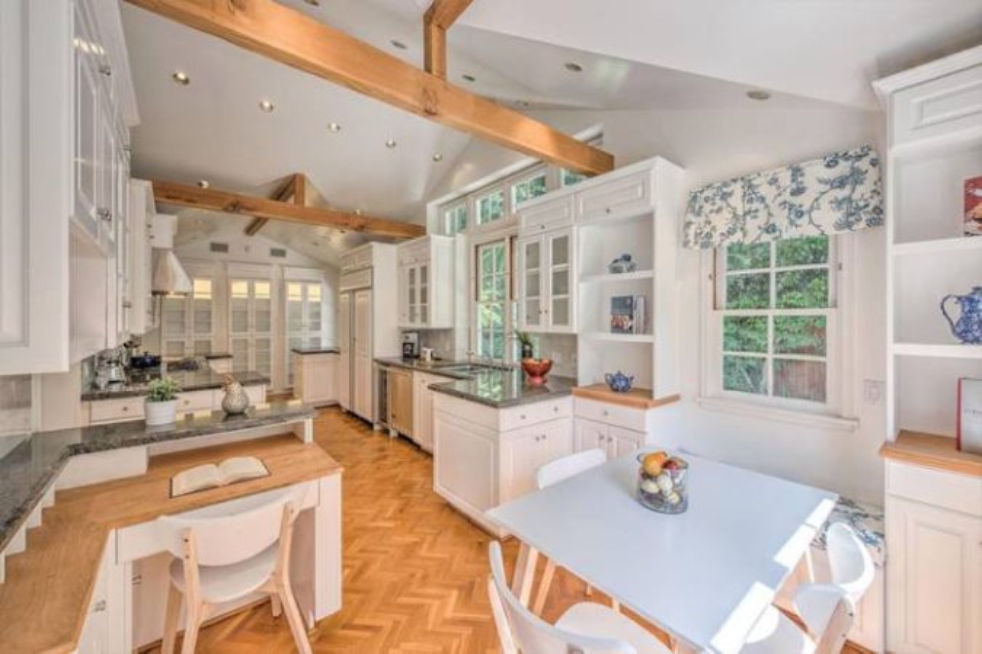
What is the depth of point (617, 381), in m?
2.869
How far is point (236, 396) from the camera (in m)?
2.053
